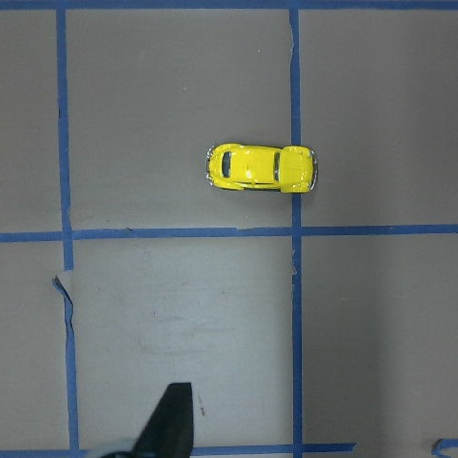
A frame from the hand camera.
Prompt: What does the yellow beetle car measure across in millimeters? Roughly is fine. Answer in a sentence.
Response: The yellow beetle car is approximately 42 mm in width.

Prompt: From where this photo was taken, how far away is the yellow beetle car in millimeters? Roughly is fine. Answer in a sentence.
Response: In this image, the depth of the yellow beetle car is roughly 438 mm.

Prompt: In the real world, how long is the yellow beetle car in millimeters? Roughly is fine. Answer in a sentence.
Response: The true length of the yellow beetle car, not its pixel size, is 111 mm.

